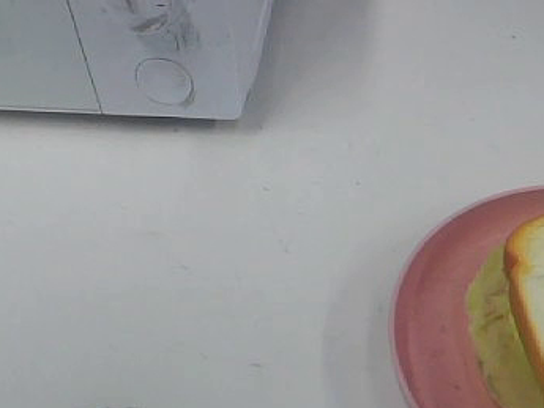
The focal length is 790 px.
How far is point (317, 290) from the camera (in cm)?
44.8
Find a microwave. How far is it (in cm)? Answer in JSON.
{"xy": [84, 13], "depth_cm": 46.3}
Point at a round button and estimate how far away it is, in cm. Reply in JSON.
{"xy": [164, 81], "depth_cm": 49.6}
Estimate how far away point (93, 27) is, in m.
0.470
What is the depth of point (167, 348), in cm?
42.2
